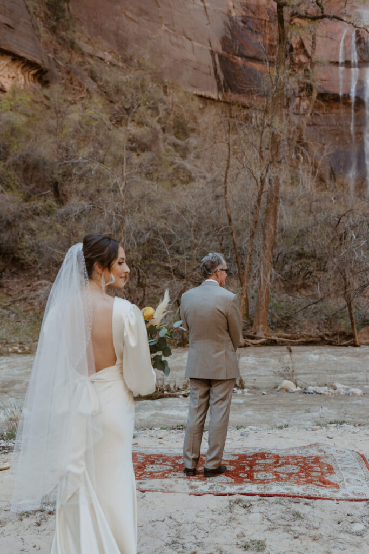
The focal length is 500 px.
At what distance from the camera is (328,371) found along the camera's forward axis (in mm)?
11625

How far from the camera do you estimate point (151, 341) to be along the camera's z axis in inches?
133

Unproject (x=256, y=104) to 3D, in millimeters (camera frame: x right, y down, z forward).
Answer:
(2235, -5353, 15445)

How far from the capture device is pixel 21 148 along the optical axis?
21.4 meters

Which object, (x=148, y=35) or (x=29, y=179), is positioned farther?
(x=148, y=35)

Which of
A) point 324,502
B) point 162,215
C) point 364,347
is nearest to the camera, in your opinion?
point 324,502

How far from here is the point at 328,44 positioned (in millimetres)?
31266

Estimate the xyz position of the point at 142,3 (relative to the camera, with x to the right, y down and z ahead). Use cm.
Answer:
(-255, -1675, 3045)

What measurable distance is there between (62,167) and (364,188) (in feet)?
50.3

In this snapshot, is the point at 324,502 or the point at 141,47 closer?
the point at 324,502

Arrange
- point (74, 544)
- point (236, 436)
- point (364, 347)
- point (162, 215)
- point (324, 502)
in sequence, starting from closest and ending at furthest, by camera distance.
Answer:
point (74, 544) < point (324, 502) < point (236, 436) < point (364, 347) < point (162, 215)

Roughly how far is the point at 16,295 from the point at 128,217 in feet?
19.2

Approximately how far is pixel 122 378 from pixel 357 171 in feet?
92.0

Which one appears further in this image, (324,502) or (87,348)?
(324,502)

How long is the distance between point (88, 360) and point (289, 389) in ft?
25.5

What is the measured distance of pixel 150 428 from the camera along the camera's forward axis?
22.7 ft

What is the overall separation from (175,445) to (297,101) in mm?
27546

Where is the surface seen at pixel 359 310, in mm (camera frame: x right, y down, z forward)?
(6173, 1175, 17562)

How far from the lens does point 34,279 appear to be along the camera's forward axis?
19484mm

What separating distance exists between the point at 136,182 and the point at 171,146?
8.36 metres

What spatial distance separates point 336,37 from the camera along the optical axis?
3036 cm

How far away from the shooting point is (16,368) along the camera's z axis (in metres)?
12.0

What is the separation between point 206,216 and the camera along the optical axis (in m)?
18.2
